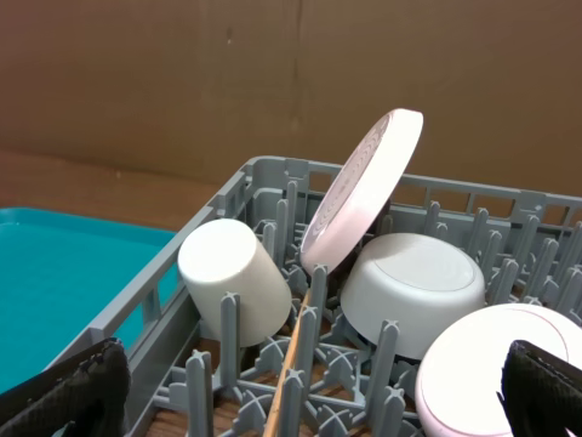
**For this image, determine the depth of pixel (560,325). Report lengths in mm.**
Approx. 202mm.

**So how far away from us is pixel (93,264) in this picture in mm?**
Approx. 435mm.

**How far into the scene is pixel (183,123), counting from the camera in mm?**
Approx. 641mm.

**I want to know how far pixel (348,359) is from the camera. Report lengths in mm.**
Approx. 300mm.

